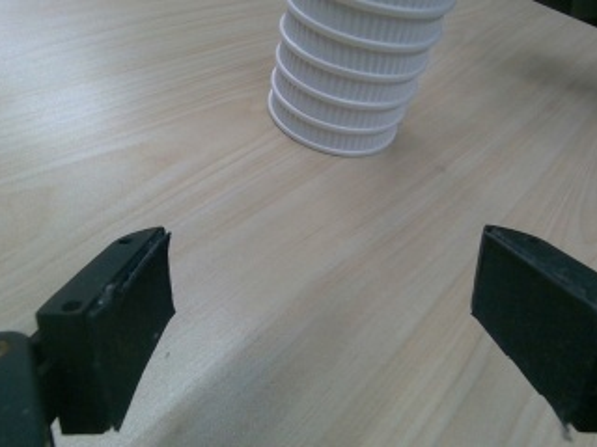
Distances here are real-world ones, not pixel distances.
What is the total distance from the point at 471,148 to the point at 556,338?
7.91 inches

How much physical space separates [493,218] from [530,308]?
0.481ft

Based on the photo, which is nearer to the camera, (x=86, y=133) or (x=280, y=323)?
(x=280, y=323)

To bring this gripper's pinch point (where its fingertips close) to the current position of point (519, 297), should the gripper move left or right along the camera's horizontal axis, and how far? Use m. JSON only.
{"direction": "right", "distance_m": 0.039}

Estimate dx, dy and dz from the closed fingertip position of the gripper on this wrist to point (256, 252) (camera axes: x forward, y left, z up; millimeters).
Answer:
(55, 23, -5)

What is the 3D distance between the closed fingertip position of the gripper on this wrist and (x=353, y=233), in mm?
76

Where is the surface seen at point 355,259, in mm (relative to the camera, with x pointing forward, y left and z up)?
(177, -25, -16)

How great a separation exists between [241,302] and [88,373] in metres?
0.092

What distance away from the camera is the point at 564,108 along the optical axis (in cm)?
31.3

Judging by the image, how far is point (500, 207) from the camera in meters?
0.220

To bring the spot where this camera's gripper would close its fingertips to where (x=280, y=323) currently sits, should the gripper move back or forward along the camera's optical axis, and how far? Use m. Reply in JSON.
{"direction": "forward", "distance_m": 0.037}

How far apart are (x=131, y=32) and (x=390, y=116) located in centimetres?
18.2

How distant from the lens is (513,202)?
22.5 centimetres

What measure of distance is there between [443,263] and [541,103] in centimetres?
20.6

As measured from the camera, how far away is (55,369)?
6.1cm

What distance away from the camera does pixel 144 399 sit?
0.124m

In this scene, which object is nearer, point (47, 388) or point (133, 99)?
point (47, 388)

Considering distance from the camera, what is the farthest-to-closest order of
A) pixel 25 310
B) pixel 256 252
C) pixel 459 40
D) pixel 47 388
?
pixel 459 40 > pixel 256 252 > pixel 25 310 > pixel 47 388

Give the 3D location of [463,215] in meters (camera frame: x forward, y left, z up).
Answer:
(0.210, -0.084, 0.004)

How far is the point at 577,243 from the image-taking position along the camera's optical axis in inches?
8.40

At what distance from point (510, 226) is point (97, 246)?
196 millimetres

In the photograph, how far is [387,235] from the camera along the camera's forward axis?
190mm

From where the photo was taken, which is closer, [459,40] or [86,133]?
[86,133]

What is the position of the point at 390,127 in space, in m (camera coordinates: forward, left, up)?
(0.219, -0.049, 0.052)

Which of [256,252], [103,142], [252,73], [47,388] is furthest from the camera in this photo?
[252,73]

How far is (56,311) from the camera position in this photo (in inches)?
2.37

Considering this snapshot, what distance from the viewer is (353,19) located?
0.556ft
